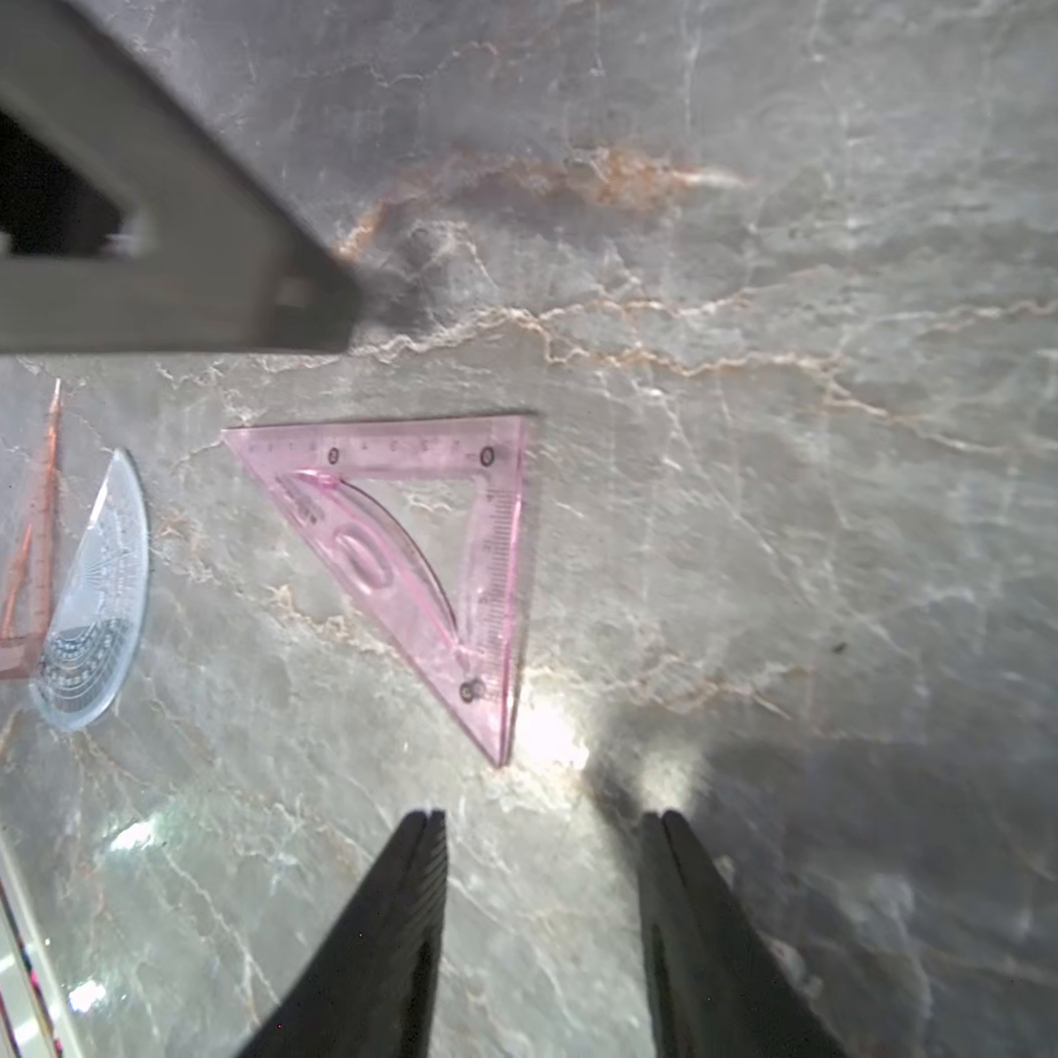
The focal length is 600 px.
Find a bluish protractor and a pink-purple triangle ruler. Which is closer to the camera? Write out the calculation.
Bluish protractor: at (100, 600), depth: about 22.2 cm
Pink-purple triangle ruler: at (471, 547), depth: about 13.4 cm
Depths: 13.4 < 22.2
Closer: pink-purple triangle ruler
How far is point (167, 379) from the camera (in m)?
0.212
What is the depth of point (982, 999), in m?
0.083
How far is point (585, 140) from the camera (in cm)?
12.8
